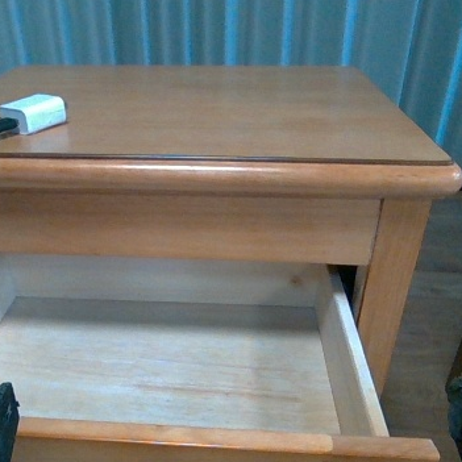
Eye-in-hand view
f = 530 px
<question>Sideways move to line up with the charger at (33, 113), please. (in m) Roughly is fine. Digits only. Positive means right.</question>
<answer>-0.14</answer>
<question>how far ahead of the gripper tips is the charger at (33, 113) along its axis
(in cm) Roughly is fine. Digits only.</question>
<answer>38</answer>
